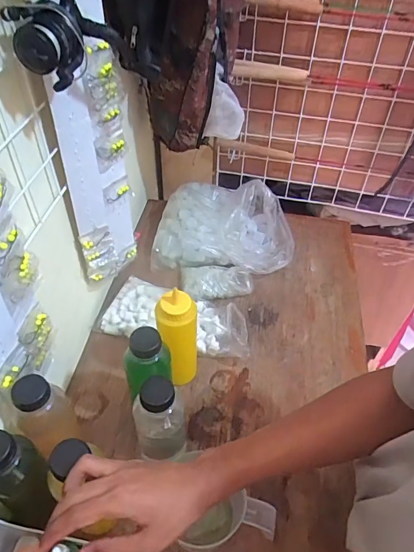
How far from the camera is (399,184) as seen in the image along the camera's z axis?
89.3cm

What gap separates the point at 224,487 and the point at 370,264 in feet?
2.86

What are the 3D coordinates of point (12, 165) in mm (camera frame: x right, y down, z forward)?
(-211, -120, 453)

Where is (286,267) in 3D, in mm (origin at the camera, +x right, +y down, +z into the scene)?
(167, -19, 858)

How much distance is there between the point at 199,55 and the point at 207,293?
1.332 ft

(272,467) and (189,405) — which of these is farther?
(189,405)

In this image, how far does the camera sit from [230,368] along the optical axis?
0.70 metres

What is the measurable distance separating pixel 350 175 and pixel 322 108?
168mm

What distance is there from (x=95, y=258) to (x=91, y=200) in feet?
0.33

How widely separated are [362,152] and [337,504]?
682 millimetres

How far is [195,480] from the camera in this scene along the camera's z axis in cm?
38.1

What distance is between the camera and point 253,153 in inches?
37.32

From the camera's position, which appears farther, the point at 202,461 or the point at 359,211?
the point at 359,211

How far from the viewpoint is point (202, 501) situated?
1.227 ft

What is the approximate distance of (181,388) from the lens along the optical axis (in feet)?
2.20

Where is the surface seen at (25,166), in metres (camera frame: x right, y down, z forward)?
(-0.208, -0.126, 0.479)

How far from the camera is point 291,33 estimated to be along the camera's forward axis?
2.445 feet

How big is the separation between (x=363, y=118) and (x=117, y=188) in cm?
53.0

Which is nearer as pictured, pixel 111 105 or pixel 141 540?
pixel 141 540

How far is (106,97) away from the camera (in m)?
0.52

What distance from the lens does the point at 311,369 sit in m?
0.71

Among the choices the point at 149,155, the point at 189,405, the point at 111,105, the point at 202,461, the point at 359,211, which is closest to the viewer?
the point at 202,461

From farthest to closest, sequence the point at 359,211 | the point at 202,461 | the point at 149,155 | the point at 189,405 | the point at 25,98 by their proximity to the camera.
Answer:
1. the point at 359,211
2. the point at 149,155
3. the point at 189,405
4. the point at 25,98
5. the point at 202,461
